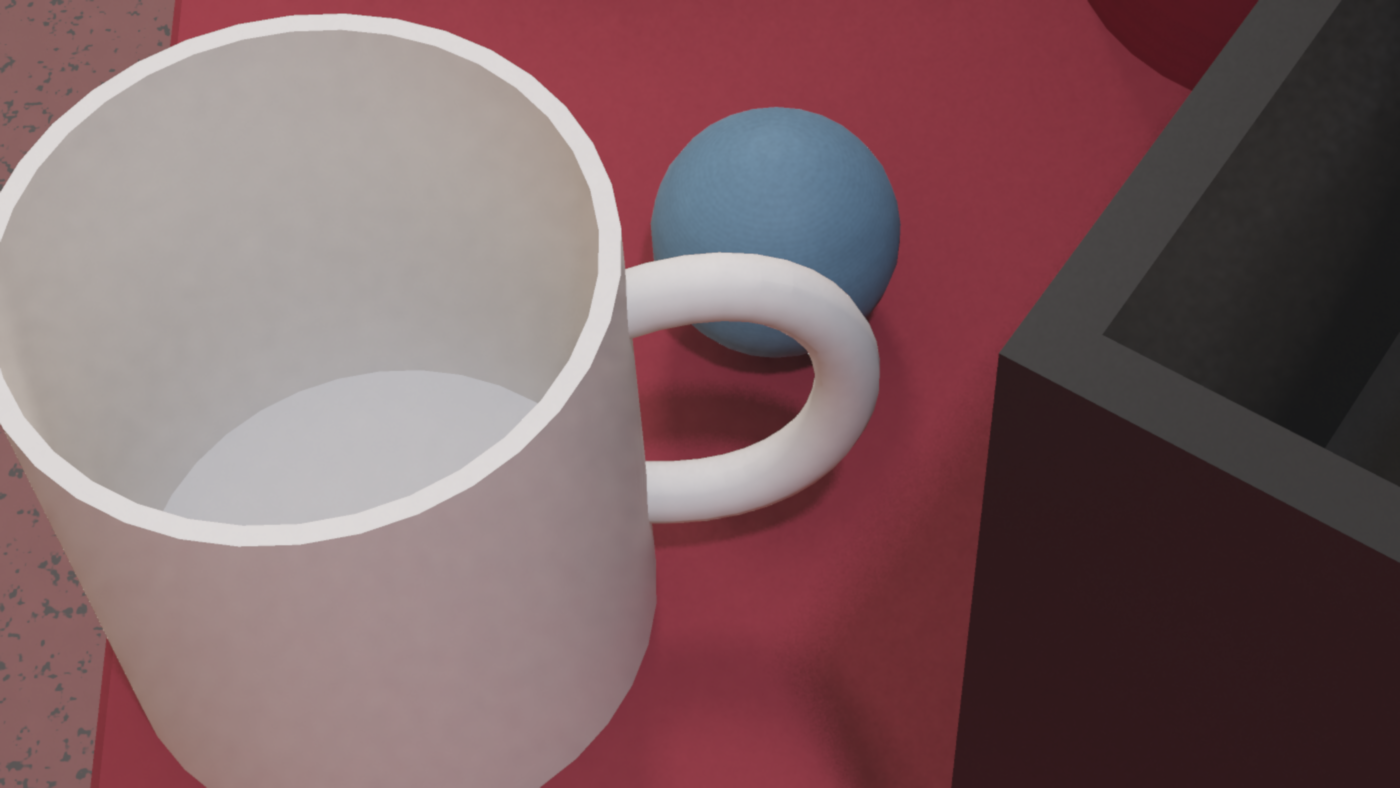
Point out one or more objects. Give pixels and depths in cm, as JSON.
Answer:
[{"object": "ball", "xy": [781, 209], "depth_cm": 41.5}]

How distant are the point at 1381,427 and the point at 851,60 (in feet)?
0.403

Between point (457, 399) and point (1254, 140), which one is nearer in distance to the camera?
point (1254, 140)

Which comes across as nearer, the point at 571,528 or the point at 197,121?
the point at 571,528

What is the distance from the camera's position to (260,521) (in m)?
0.429

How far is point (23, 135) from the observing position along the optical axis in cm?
153.1

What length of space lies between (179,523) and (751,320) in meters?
0.087

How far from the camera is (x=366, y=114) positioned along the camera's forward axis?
386 mm

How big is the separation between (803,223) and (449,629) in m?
0.102

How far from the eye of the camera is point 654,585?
418mm

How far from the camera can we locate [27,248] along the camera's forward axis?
361 millimetres

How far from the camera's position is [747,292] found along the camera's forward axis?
358 mm

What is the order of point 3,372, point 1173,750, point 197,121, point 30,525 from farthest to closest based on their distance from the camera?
point 30,525
point 197,121
point 3,372
point 1173,750

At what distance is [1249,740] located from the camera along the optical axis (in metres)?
0.270

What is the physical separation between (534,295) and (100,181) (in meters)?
0.073

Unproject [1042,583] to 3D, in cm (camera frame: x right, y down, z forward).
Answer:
(3.7, 2.0, 27.2)

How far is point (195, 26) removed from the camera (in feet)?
1.626

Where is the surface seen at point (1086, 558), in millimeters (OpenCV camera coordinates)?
(40, 17, 262)
